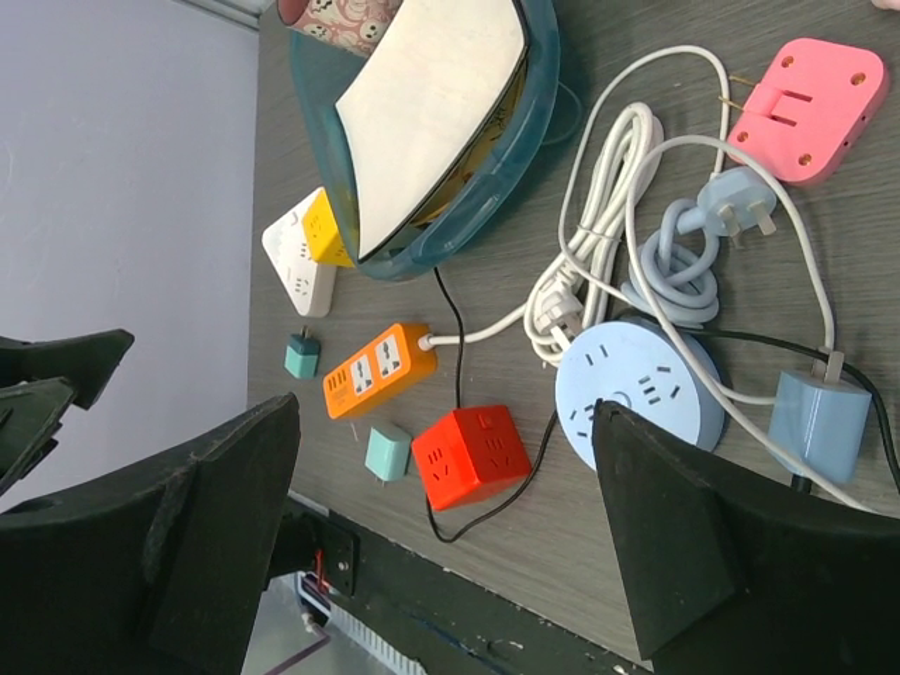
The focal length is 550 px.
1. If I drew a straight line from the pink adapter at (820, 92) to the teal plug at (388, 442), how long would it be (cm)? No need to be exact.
41 cm.
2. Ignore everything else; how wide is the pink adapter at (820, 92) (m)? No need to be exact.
0.06 m.
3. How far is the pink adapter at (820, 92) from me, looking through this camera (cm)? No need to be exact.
27 cm.
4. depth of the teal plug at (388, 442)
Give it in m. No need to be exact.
0.52 m.
